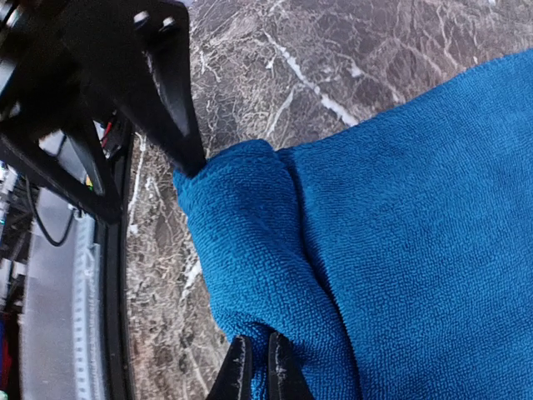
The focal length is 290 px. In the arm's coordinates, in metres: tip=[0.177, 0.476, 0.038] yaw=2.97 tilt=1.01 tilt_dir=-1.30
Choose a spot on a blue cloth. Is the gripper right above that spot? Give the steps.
Blue cloth: at (375, 242)
Where the gripper would land: (296, 340)
Offset right in the image ≈ 0.042 m
Offset up in the image ≈ 0.034 m
Image right, in the arm's axes = (cos(yaw), sin(yaw)) = (cos(2.97), sin(2.97)) = (-0.985, 0.171)
Image up, in the arm's axes = (-sin(yaw), cos(yaw)) = (-0.171, -0.985)
Move = offset right · image right + offset up · image up = 0.042 · (-0.985, 0.171) + 0.034 · (-0.171, -0.985) = (-0.047, -0.026) m
Goal = tip + move = (0.177, 0.476) + (-0.047, -0.026) = (0.130, 0.450) m
Length of the move = √((-0.047)² + (-0.026)²) = 0.054 m
Lined up (within 0.02 m)? 0.054 ≥ 0.02, so no
